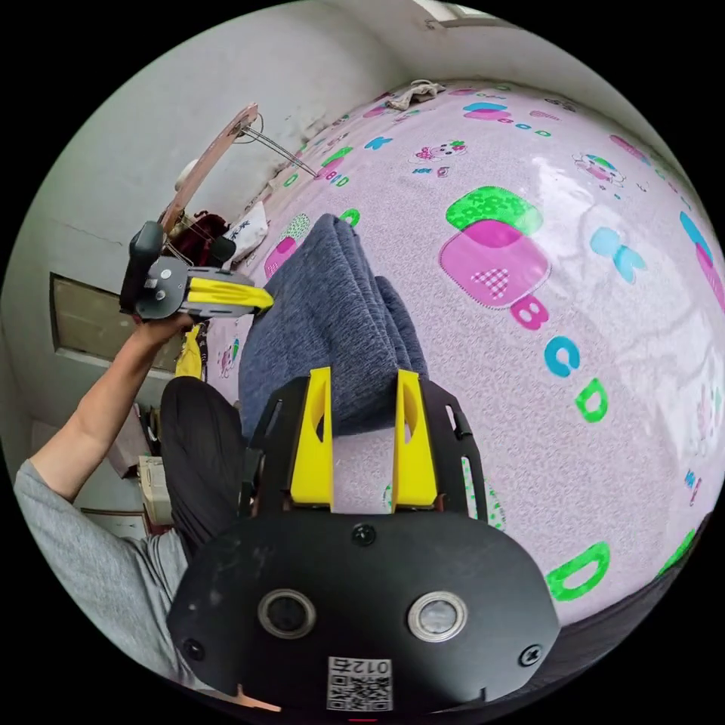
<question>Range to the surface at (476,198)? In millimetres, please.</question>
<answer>328 mm</answer>
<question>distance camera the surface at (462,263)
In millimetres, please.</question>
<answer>328 mm</answer>
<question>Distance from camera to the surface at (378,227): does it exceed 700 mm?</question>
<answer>nope</answer>
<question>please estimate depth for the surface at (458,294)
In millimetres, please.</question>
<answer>323 mm</answer>
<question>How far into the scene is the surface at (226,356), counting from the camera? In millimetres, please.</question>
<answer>743 mm</answer>
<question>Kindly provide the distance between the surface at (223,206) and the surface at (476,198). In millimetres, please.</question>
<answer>1940 mm</answer>
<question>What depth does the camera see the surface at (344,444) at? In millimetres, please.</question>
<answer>378 mm</answer>
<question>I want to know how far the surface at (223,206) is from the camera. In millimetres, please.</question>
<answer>1210 mm</answer>
